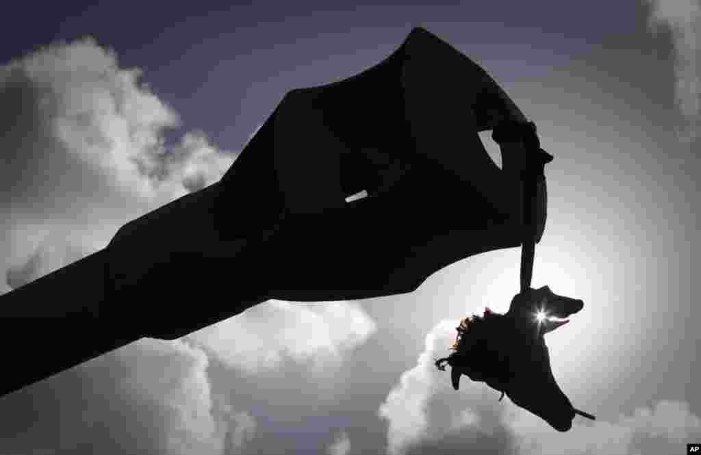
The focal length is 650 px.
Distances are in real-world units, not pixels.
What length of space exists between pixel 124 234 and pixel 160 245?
1.08 ft

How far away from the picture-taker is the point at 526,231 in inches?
109

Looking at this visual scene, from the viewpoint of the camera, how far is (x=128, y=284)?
10.9 ft

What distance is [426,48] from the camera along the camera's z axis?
2947 mm

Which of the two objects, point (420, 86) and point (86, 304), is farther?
point (86, 304)

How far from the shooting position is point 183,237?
3.24 metres

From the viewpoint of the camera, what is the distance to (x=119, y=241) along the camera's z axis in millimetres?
3473

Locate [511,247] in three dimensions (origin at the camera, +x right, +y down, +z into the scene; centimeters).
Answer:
(72, 9, 293)

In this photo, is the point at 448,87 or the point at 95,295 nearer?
the point at 448,87

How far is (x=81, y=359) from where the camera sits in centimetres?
383

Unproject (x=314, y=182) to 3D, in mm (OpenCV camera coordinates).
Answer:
(-157, -197, 2857)

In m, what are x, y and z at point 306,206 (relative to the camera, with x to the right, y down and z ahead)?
(-0.19, -0.09, 2.78)

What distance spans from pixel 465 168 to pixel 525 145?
1.30 ft

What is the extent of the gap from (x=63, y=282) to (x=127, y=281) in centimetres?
51

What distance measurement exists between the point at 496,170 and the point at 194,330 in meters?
1.86

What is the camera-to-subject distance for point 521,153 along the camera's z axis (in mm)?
2914

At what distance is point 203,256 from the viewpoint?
122 inches

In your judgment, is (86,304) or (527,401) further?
(86,304)

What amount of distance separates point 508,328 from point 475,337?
153 mm

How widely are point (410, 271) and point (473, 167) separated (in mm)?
643

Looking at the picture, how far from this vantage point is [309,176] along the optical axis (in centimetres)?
286
